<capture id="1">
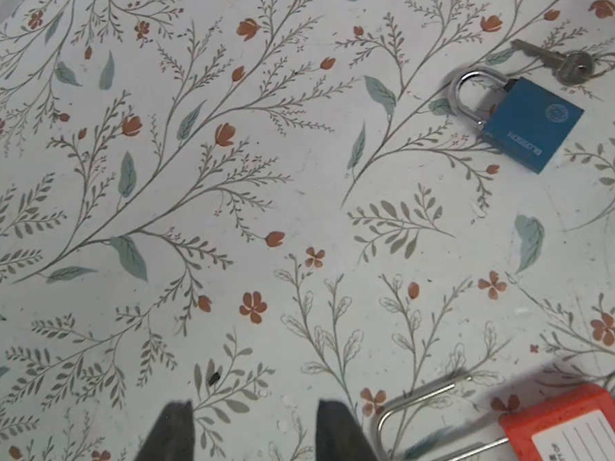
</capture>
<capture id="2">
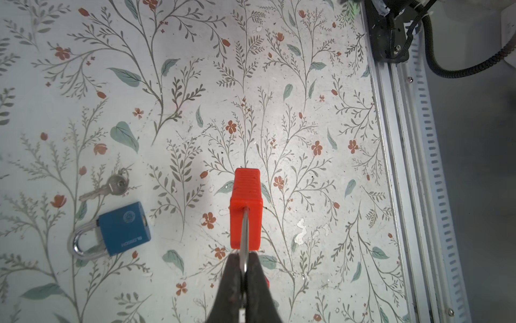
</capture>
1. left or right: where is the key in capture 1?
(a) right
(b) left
a
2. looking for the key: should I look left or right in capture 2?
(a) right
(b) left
b
